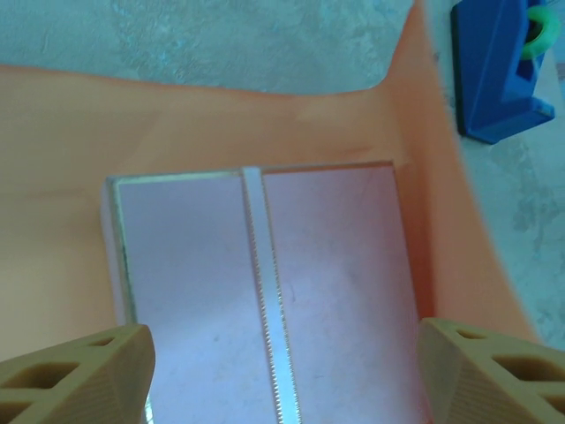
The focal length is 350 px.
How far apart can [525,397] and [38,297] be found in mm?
186

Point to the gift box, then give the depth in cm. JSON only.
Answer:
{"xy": [265, 283], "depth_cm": 14.6}

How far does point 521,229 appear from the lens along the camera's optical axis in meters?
0.405

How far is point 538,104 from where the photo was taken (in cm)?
31.1

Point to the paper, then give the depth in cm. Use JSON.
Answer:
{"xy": [177, 124], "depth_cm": 20.5}

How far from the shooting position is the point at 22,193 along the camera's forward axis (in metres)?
0.161

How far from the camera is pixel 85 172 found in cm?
17.6

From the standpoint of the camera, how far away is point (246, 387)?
13.7cm

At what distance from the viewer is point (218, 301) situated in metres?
0.135

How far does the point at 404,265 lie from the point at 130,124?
172mm

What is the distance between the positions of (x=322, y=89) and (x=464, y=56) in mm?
198

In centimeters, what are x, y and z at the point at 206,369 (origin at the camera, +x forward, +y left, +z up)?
(13.0, 2.8, -6.1)

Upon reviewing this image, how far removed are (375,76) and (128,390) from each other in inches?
11.79

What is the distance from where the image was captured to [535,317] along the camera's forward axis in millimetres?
398

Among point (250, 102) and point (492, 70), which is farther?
point (492, 70)

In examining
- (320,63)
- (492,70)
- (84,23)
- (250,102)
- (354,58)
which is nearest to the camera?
(84,23)

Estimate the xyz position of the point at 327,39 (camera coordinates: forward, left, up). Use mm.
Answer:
(277, -40, 138)

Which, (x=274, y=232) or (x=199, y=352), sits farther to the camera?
(x=274, y=232)

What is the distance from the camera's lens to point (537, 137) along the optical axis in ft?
1.498
